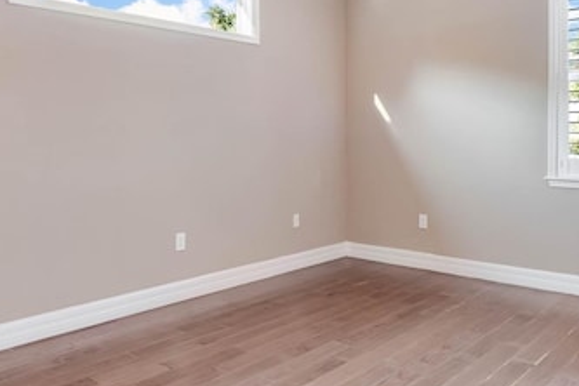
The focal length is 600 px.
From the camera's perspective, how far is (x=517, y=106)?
4.41m

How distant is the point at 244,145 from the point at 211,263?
0.93 m

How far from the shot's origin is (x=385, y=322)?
3.76 meters

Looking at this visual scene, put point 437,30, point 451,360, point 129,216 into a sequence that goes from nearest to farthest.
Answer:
point 451,360
point 129,216
point 437,30

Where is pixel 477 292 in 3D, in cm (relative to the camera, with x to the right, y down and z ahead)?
(137, 72, 432)

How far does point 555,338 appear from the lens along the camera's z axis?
341 centimetres

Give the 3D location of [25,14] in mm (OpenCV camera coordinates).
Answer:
(-1479, -1010, 3401)

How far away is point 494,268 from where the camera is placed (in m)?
4.62

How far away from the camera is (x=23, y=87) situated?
135 inches

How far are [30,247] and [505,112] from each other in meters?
3.39

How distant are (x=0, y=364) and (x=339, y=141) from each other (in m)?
3.28

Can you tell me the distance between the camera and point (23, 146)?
346 cm

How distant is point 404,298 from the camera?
14.0 ft

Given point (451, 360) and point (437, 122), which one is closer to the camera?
point (451, 360)

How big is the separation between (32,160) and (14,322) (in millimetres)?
895

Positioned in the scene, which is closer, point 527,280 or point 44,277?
point 44,277

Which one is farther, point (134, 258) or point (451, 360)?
point (134, 258)

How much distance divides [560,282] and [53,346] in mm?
3358

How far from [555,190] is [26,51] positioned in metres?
3.61

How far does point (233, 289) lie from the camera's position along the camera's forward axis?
4572 millimetres

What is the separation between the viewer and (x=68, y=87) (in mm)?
3614

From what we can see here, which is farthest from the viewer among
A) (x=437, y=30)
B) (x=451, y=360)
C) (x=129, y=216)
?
(x=437, y=30)

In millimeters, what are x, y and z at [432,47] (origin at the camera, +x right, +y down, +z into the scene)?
(1213, -1233, 4902)
